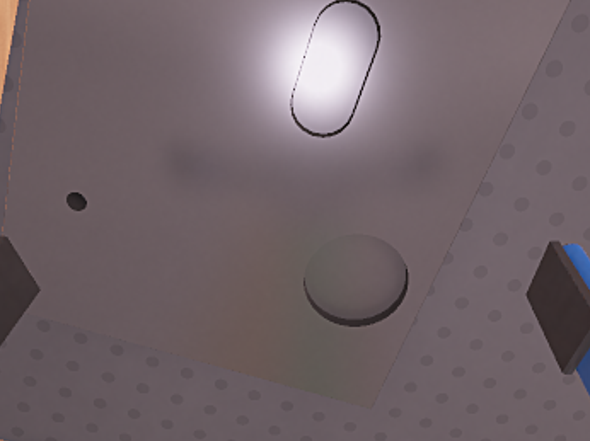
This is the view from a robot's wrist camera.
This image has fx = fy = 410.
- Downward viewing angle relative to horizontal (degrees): 68°
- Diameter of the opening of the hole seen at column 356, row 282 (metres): 0.03 m
